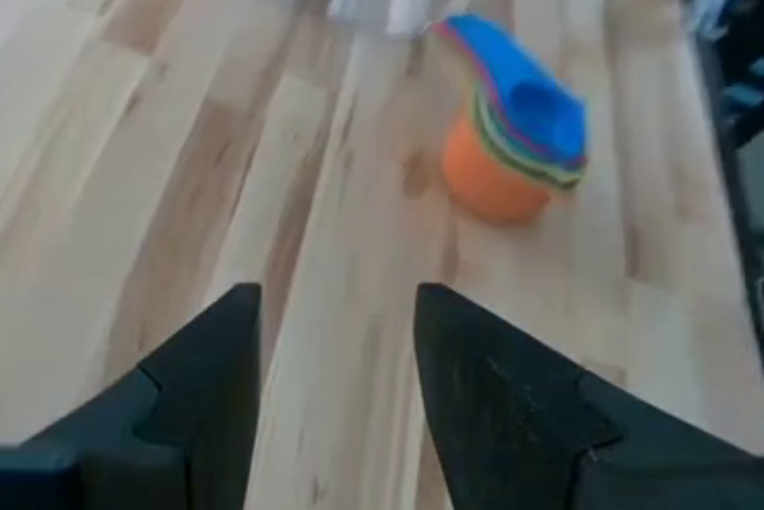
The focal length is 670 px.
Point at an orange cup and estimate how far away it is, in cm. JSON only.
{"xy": [492, 190], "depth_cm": 42.5}
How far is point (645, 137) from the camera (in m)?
0.54
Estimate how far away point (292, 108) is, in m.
0.46
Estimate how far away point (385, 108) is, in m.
0.49
